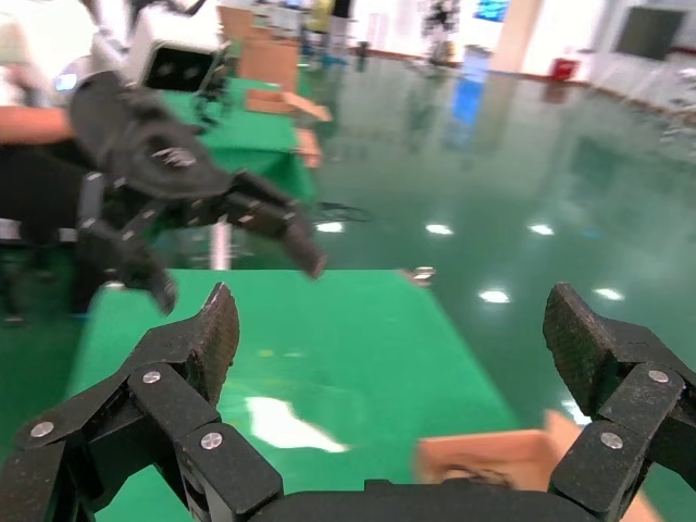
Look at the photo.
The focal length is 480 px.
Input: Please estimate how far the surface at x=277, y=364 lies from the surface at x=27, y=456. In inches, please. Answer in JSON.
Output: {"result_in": 26.7}
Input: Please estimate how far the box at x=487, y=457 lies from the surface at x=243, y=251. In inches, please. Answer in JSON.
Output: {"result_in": 71.5}
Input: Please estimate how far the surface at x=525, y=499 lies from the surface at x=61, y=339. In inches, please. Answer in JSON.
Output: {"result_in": 73.1}
